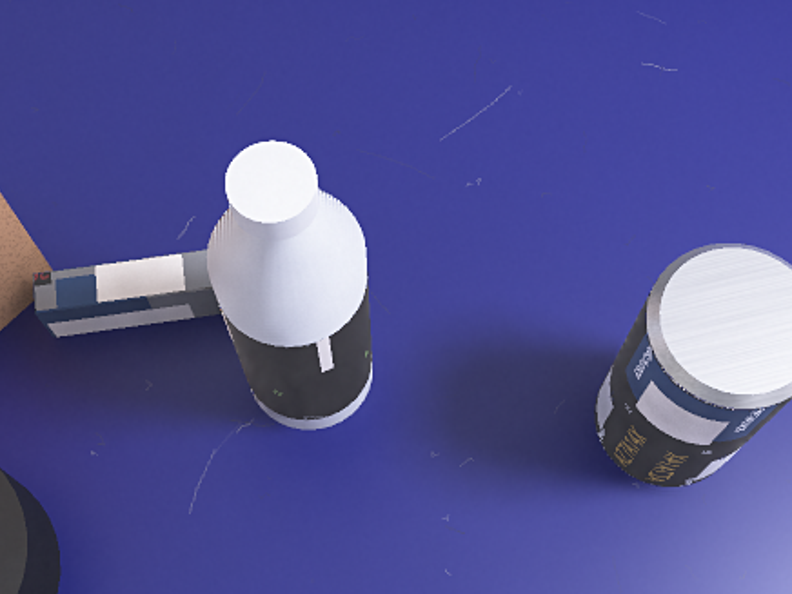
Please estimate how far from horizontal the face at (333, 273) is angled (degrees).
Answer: 65
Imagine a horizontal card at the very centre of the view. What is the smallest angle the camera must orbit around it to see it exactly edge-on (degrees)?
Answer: 66
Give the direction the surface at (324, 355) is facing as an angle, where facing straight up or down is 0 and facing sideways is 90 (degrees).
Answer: 90
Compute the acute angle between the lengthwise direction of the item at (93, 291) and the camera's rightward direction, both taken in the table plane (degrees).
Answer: 9
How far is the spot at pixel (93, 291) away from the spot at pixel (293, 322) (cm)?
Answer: 15.0
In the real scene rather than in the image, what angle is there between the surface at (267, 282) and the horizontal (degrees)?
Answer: 65
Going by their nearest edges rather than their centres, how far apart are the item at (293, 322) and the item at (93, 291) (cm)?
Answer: 1.5
